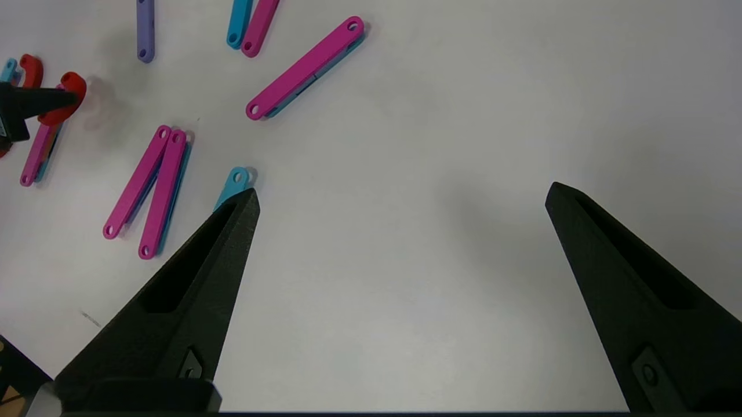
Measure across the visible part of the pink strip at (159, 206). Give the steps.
True size ≈ 12.8 cm
Edge pixels: (146, 259), (180, 130)
Size in the image = √((180 - 146)² + (259 - 130)²) = 133 px
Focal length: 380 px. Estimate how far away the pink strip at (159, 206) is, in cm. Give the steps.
Distance = focal length × true size / size in the image = 380 × 12.8 / 133 = 36.6 cm
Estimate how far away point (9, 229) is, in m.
0.454
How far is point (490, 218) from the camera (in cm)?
26.7
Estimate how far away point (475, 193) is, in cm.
27.4
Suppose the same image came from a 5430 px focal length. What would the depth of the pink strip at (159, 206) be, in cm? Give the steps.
Distance = focal length × true size / size in the image = 5430 × 12.8 / 133 = 522.6 cm
